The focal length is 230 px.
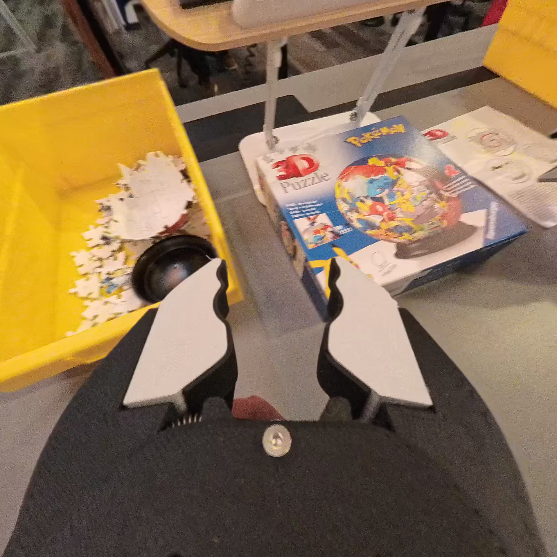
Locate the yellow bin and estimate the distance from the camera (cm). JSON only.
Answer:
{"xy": [45, 301], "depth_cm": 24.2}

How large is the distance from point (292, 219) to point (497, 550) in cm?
21.4

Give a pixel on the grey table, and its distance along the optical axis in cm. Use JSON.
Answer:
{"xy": [452, 346], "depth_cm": 21.0}

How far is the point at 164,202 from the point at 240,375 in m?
0.238

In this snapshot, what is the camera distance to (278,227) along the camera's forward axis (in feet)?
0.861

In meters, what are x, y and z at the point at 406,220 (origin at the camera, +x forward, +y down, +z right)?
(0.218, -0.054, 0.119)

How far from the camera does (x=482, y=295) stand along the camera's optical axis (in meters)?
0.230

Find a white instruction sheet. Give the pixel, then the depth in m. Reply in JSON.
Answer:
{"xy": [497, 162], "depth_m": 0.316}

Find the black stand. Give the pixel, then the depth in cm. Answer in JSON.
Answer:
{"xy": [162, 268], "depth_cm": 26.0}

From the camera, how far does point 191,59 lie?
1.647 meters

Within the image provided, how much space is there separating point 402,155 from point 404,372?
268mm

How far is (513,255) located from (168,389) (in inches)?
13.37

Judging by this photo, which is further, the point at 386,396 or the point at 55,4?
the point at 55,4

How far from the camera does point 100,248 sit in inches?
11.21

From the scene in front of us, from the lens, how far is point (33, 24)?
2898 millimetres

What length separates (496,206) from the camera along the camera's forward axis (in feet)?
0.719

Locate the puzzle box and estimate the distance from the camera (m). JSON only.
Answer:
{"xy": [392, 192], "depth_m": 0.234}

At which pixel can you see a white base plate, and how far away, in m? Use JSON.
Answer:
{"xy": [253, 144], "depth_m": 0.361}

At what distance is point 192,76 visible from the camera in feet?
6.528

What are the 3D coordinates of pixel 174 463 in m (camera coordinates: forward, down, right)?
(0.046, 0.036, -0.020)

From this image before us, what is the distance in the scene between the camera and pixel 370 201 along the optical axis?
0.231 m

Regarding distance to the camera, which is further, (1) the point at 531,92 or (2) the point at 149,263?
(1) the point at 531,92

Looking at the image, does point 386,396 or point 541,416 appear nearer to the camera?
point 386,396
